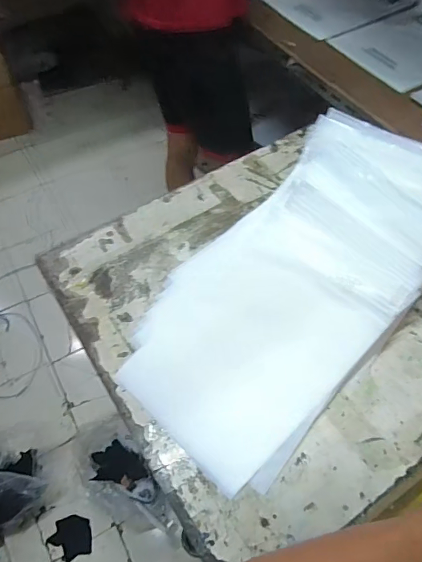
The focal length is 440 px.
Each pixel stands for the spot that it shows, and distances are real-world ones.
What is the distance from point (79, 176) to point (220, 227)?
1450 millimetres

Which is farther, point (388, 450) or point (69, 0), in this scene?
point (69, 0)

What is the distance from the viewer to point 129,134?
86.98 inches

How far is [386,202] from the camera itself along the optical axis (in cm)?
70.6

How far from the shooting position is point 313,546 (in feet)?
0.974

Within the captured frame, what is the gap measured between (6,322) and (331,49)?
135.6cm

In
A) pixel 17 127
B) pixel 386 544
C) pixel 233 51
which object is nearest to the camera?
pixel 386 544

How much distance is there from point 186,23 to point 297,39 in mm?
268

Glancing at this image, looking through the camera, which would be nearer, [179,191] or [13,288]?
[179,191]

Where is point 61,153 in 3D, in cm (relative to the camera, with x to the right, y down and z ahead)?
(-68.6, -58.7, 208.8)

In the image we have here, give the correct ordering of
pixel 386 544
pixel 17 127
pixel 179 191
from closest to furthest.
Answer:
pixel 386 544 < pixel 179 191 < pixel 17 127

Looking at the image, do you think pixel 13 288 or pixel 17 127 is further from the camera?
pixel 17 127

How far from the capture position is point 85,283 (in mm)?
765

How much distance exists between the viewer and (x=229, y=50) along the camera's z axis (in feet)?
3.787

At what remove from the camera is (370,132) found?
0.793 metres

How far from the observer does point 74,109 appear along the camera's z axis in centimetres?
209.6

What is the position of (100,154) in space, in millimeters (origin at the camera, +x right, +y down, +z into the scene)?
(-526, -600, 2157)

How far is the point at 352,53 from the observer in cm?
104.8

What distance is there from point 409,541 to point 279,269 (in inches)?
19.04

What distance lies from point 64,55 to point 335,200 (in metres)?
2.170

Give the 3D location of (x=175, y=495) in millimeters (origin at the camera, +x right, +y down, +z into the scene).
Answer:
(-47, 283, 564)

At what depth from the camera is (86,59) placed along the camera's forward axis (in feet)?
7.921

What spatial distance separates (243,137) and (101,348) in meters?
0.838
